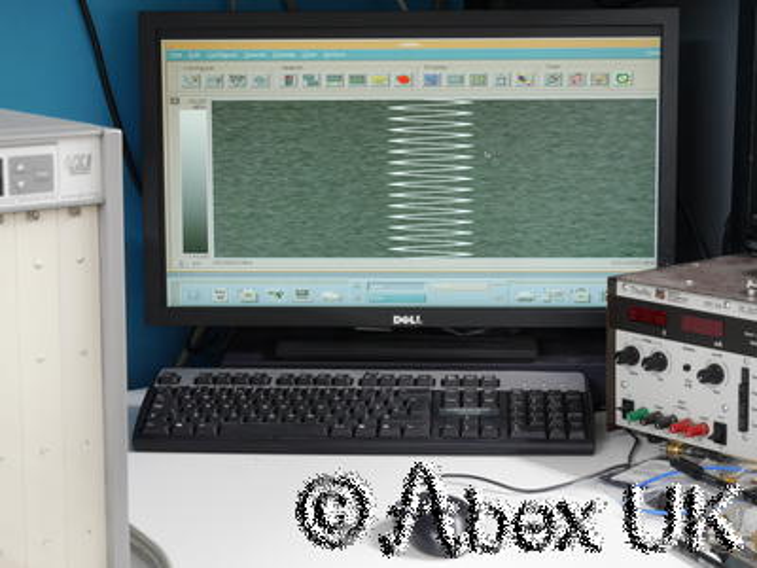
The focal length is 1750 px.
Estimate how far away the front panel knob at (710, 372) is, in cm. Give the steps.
Endpoints: (696, 374), (724, 374)
Physical size ≈ 2.7 cm
Size in the image = 724 − 696 = 28 px
Depth = focal length × physical size ÷ size in the image = 1750 × 2.7 ÷ 28 = 168.8 cm
